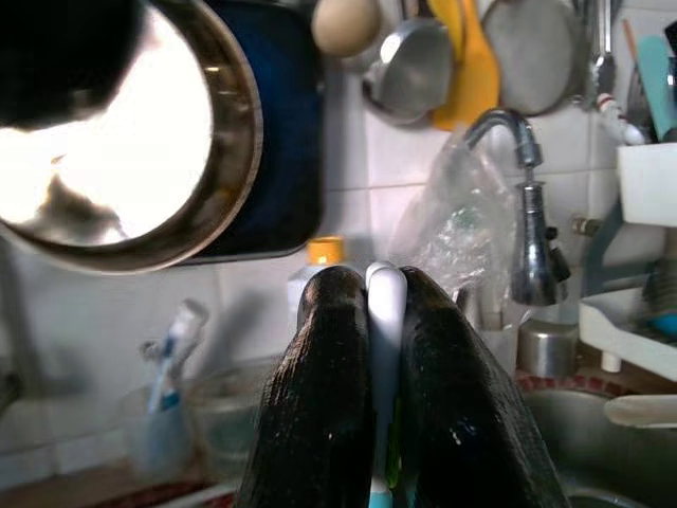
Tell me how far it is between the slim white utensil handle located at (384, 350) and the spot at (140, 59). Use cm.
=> 35.7 cm
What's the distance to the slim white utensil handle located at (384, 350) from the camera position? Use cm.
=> 7.8 cm
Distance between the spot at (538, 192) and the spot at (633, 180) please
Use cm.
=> 22.0 cm
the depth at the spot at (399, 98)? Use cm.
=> 46.7 cm
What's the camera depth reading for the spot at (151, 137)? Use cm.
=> 35.2 cm
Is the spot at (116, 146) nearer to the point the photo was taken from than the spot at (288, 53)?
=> yes
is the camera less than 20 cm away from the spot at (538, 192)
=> no
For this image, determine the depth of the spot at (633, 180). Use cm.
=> 50.9 cm
